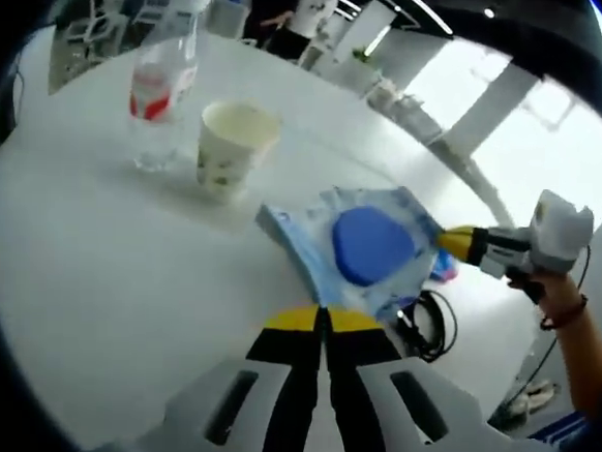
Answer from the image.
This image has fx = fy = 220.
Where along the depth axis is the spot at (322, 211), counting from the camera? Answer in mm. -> 262
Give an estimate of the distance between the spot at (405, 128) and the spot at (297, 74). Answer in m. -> 2.158
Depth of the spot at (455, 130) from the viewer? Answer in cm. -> 224.2
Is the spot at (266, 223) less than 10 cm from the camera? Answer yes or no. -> No.
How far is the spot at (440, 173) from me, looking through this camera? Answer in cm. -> 83.6
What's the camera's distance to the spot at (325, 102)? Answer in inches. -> 22.1
